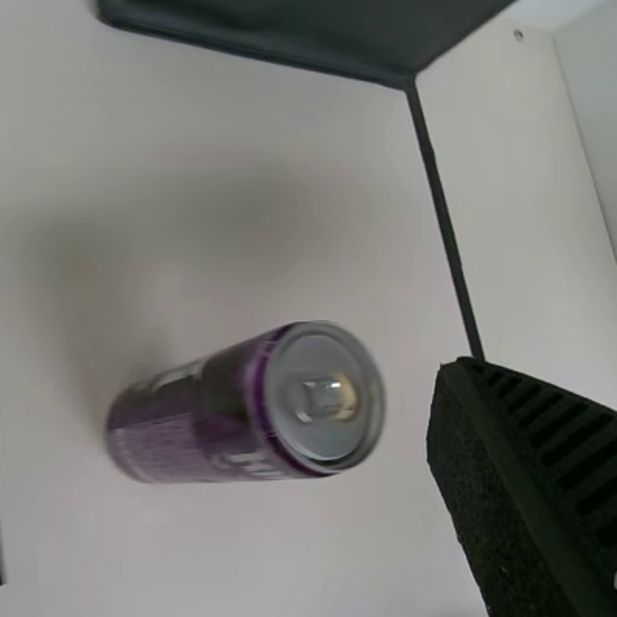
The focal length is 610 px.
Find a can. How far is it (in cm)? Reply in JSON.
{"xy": [288, 404], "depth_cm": 20.7}
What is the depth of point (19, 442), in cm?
30.1
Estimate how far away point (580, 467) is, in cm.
8.3
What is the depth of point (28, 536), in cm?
29.3
